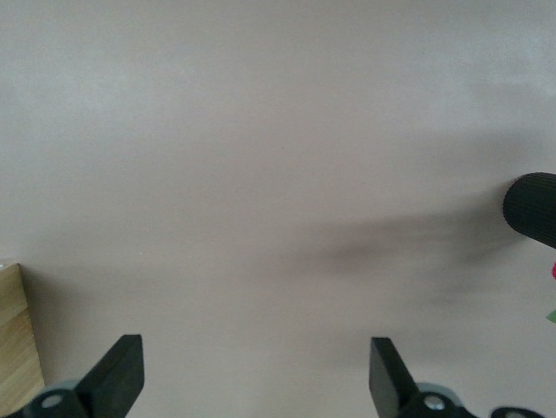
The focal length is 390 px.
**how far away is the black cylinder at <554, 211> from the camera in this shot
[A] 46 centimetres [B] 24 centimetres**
A

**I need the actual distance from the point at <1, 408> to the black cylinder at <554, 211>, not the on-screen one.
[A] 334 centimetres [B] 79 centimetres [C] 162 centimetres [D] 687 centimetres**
B

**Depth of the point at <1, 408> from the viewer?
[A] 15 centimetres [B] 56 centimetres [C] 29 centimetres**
B

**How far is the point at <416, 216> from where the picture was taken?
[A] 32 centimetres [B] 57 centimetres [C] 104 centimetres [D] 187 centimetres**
B

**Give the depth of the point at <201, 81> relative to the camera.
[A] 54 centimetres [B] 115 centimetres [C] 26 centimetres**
A

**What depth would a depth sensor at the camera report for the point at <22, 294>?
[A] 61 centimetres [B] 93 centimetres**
A

